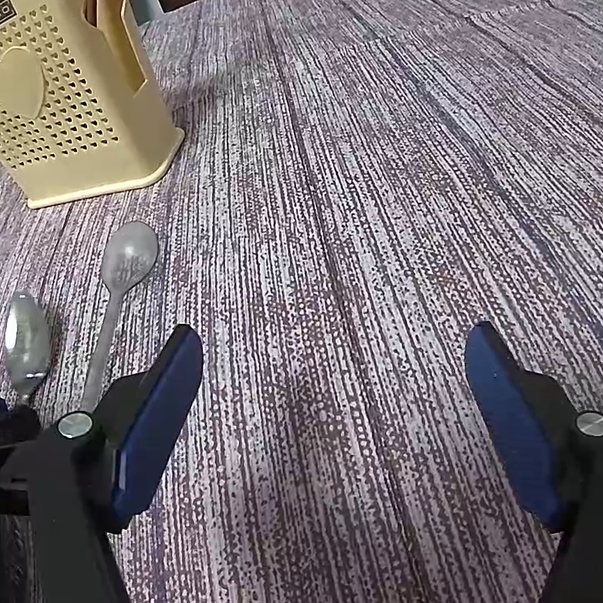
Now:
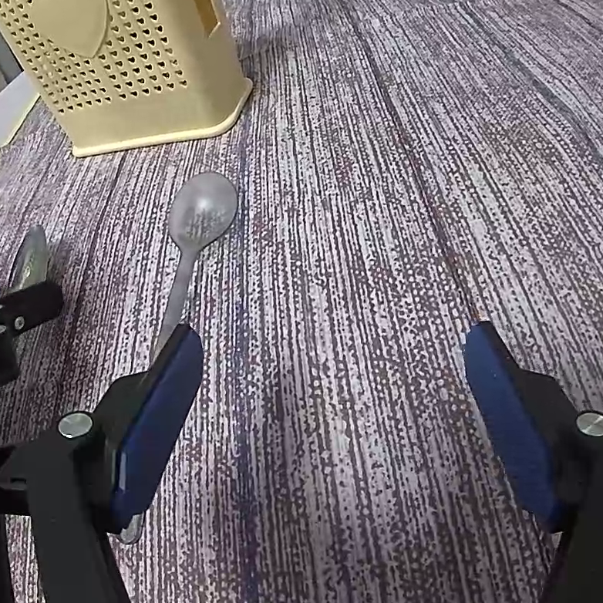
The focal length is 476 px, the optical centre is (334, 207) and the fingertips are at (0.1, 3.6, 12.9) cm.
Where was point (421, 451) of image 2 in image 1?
[302, 466]
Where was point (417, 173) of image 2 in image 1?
[318, 213]
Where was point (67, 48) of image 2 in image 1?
[13, 111]
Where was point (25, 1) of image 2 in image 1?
out of view
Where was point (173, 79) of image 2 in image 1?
[105, 135]
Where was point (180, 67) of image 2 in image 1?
[110, 125]
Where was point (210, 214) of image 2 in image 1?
[138, 259]
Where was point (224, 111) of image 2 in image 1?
[155, 161]
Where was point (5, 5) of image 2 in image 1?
out of view
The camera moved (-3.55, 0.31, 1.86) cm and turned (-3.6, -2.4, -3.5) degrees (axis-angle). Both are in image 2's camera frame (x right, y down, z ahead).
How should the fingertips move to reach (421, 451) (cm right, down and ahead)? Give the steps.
Same point in image 1: (302, 466)
Lens distortion: too large to triangulate
Depth by eye ≈ 12.5 cm
Right of the camera ≈ 2.6 cm
Down from the camera ≈ 7.2 cm
Offset = (right, down, depth) − fingertips = (2.6, 7.2, 12.5) − (0.1, 3.6, 12.9) = (2.5, 3.6, -0.4) cm
Between the fingers? no
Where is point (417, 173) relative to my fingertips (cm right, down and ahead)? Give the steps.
Same point in image 1: (318, 213)
Lens distortion: small
Corrected for the turn = (318, 213) rotated by (3.6, 2.4, 3.5) degrees = (339, 183)
Shift in x = 339 − 417 = -78 px
Pixels from centre = 339 − 334 = 5 px
Depth = (focal length × move right − pixels from centre × move ahead) / shift = (476 × (-3.55) − 5 × 1.86) / (-78) = (-1689.8 − 9.3) / (-78) = -1699.1 / (-78) = 21.8 cm
Right of the camera = (x − centre x) × depth / focal length = (417 − 334) × 21.8 / 476 = 3.8 cm
Down from the camera = (y − centre y) × depth / focal length = (173 − 207) × 21.8 / 476 = -1.6 cm
Offset = (right, down, depth) − fingertips = (3.8, -1.6, 21.8) − (0.1, 3.6, 12.9) = (3.7, -5.2, 8.9) cm
Between the fingers? no
